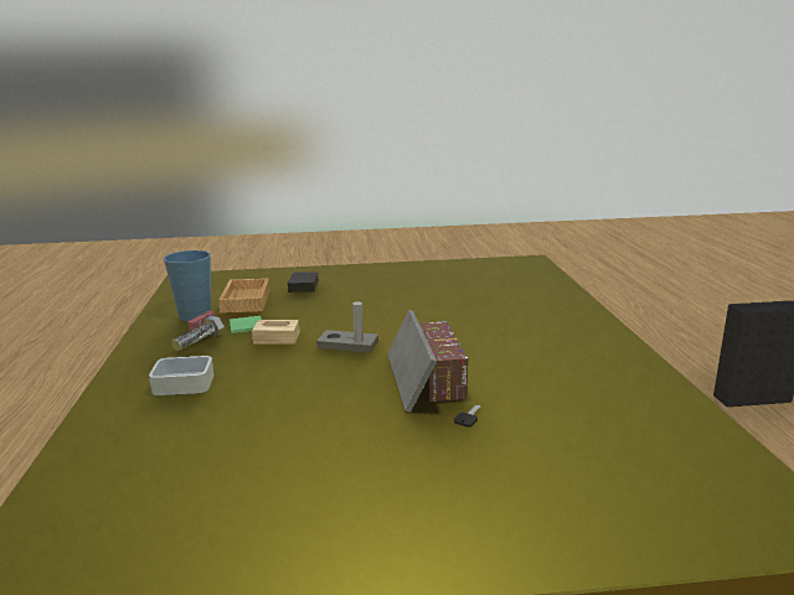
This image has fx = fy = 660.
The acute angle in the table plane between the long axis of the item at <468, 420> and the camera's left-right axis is 58°.
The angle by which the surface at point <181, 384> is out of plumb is 0°.
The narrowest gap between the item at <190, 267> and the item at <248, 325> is 4.9 centimetres.
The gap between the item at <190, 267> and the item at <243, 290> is 1.3 centimetres.
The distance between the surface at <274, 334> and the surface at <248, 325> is 9.0 centimetres.
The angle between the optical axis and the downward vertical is 70°.
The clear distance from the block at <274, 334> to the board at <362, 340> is 4.0 centimetres.
